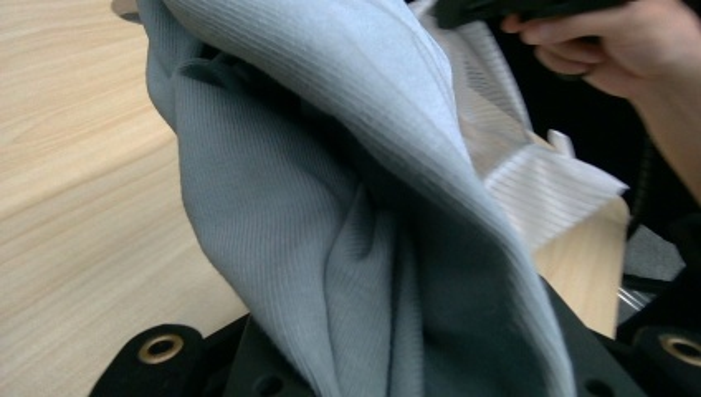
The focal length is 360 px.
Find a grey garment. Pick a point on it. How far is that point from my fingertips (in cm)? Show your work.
Where the fingertips would meet: at (381, 222), depth ≈ 11.4 cm
Grey garment: at (364, 248), depth ≈ 7.5 cm
Ahead = object depth - fingertip depth = 7.5 - 11.4 = -3.9 cm
Right of the fingertips ≈ -0.7 cm
Down from the fingertips ≈ 0.3 cm
Distance = √(ahead² + right² + down²) = √((-3.9)² + (-0.7)² + 0.3²) = 4.0 cm
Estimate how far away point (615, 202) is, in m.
0.410
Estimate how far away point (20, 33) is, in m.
0.279
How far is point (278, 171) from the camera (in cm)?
7.3
